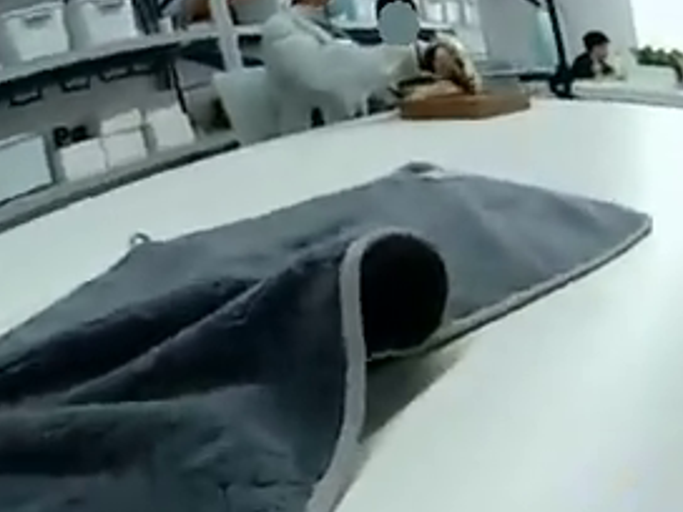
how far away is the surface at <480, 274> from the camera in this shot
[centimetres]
32.8cm
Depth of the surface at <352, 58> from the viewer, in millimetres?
1526mm
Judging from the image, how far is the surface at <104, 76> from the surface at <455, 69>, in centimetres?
211.0cm
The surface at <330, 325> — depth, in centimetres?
20.6cm
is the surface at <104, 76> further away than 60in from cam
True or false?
true
